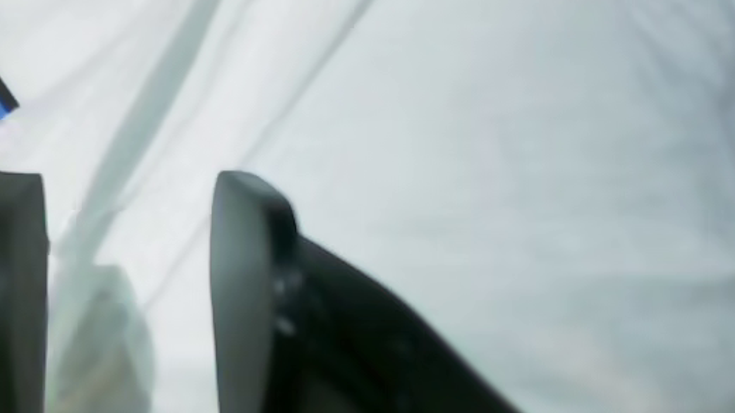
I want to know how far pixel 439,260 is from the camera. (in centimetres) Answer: 15.4 centimetres
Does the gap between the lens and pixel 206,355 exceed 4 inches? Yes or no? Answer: Yes
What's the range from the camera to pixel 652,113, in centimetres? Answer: 16.5 centimetres
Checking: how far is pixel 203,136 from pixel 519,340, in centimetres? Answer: 7.2 centimetres
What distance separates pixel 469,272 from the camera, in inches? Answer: 6.0 inches
